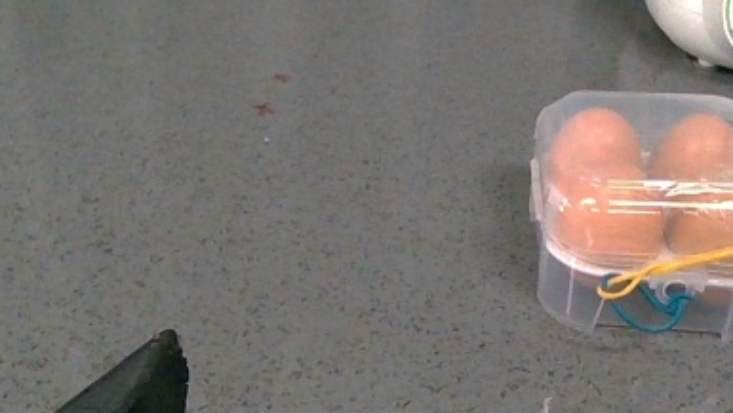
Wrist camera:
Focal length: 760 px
### does the gripper need to shift right to line up with the box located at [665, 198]
Return a boolean.
True

### How far is the egg located at [699, 149] from the end effector fingertips?
256 millimetres.

### Tool tip moves 100 millimetres along its heading. Still short of the box afterwards? Return a boolean.
True

